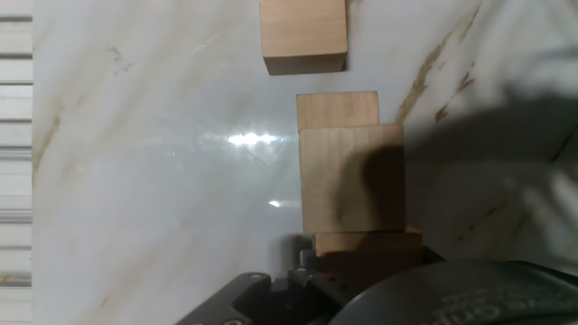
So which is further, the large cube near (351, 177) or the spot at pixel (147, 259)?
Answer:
the spot at pixel (147, 259)
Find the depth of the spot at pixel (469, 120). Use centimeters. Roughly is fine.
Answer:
around 29 cm
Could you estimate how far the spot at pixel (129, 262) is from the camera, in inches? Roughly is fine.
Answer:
around 11 in
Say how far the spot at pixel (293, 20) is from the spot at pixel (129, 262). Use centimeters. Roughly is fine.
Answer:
around 20 cm
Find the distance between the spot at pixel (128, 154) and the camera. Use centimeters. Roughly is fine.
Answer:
around 29 cm
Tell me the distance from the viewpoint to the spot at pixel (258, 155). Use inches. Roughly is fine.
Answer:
around 11 in
